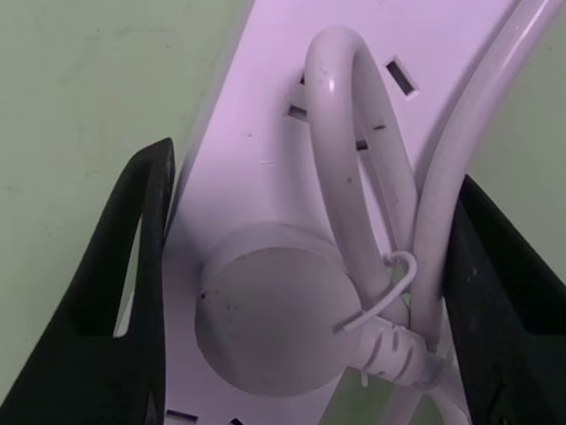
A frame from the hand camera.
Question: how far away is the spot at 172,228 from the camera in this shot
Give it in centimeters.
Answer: Approx. 12.2 centimeters.

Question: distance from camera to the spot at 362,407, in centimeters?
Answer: Approx. 16.1 centimeters.

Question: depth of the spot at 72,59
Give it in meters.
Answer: Approx. 0.133 meters.

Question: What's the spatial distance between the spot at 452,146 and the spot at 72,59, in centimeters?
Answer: Approx. 9.2 centimeters.

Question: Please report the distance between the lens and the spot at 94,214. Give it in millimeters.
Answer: Approx. 146 millimeters.

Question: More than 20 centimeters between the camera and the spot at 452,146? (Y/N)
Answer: N.

